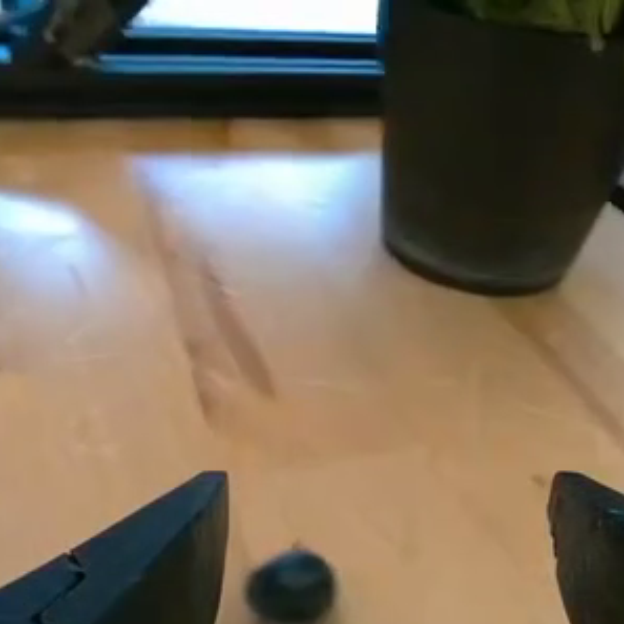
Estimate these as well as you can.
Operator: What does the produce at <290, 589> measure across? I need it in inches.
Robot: Roughly 0.6 inches.
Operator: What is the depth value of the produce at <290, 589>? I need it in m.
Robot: That's 0.118 metres.
